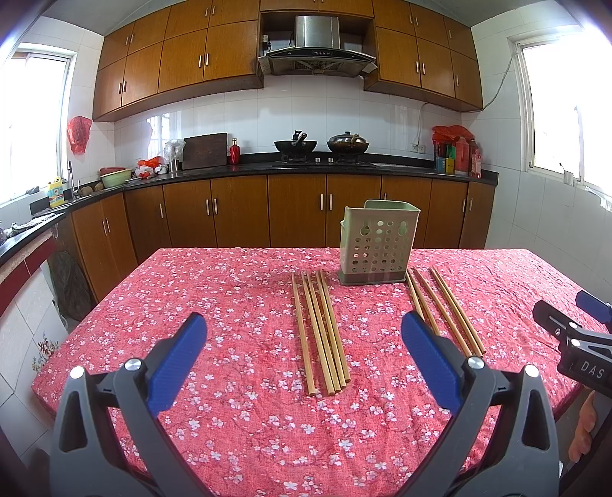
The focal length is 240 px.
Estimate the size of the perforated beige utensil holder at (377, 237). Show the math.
Actual span ≈ 15.9 cm
Opposite edges: (377, 283), (381, 199)
Apparent span = √((381 - 377)² + (283 - 199)²) = 84 px
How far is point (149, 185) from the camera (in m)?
1.383
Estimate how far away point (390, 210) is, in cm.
36.6
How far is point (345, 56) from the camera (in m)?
1.245
